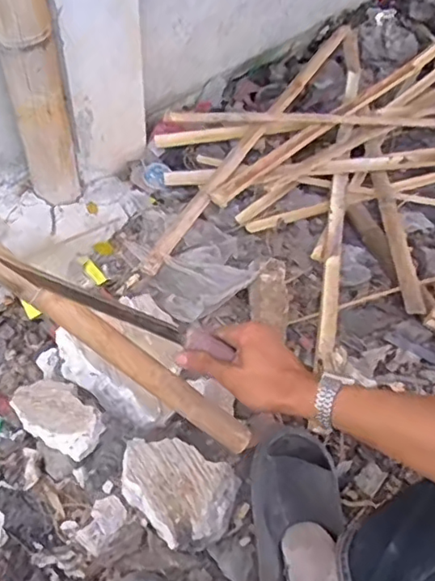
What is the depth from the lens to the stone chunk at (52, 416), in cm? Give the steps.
Opposite edges: (20, 387), (89, 455)
True size parallel to the image plane ≈ 14.9 cm
Apparent size = √((89 − 20)² + (455 − 387)²) = 97 px
Focal length ≈ 570 px
Distance from the camera = focal length × true size ÷ apparent size = 570 × 14.9 ÷ 97 = 87.6 cm
